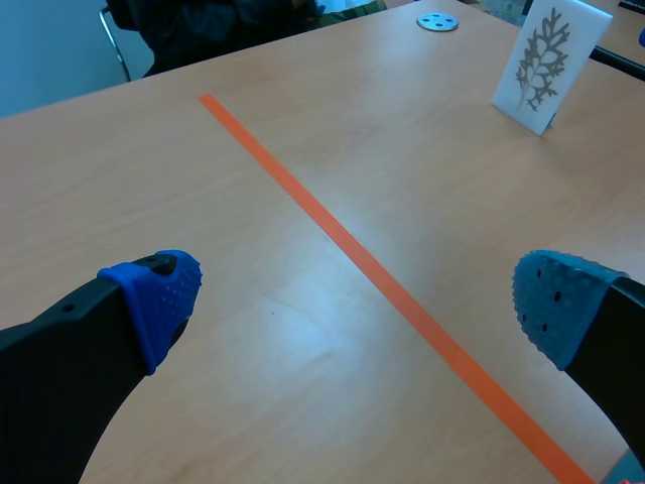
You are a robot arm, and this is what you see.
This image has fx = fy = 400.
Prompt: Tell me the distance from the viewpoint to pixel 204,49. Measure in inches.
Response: 33.1 inches.

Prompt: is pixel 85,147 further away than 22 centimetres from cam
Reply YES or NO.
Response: YES.

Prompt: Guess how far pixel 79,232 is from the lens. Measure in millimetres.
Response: 384 millimetres.

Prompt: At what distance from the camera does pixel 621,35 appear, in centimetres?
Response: 70.0 centimetres.

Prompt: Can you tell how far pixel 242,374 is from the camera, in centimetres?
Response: 30.3 centimetres.

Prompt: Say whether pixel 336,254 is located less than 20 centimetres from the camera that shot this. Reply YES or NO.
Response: NO.

